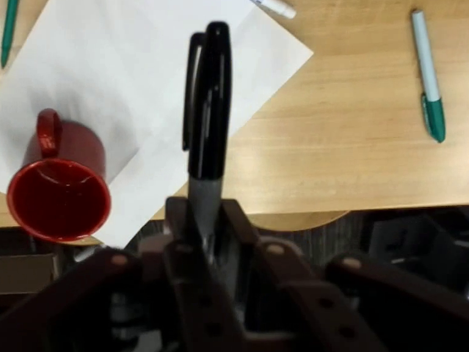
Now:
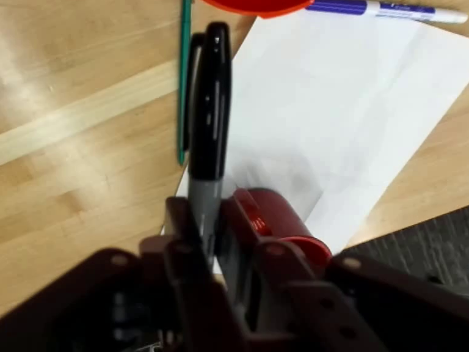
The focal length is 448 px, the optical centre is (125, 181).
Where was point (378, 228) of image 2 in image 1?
hidden
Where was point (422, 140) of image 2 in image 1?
[239, 129]
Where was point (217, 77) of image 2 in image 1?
moved
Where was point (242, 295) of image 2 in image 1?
on the gripper
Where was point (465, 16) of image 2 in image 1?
[293, 12]
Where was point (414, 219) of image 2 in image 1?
hidden
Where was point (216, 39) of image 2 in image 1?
moved
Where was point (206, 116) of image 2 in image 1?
moved
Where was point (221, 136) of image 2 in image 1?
moved
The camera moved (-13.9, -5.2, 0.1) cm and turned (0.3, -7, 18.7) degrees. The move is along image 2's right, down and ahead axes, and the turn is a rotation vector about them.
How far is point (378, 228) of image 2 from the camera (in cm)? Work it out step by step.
Same point in image 1: hidden, so can't triangulate
Depth ≈ 48.3 cm
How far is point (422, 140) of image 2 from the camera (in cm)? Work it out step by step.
Same point in image 1: (239, 129)
Lens distortion: small
Without the rotation = (239, 129) rotated by (-0.3, 7, -18.7) degrees = (275, 85)
Parallax in x = 275 - 422 = -147 px
Pixels from centre = 275 - 125 = 150 px
Depth = (focal length × move right - pixels from centre × move ahead) / parallax = (448 × (-13.9) - 150 × 0.1) / (-147) = (-6227.2 - 15) / (-147) = -6242.2 / (-147) = 42.5 cm
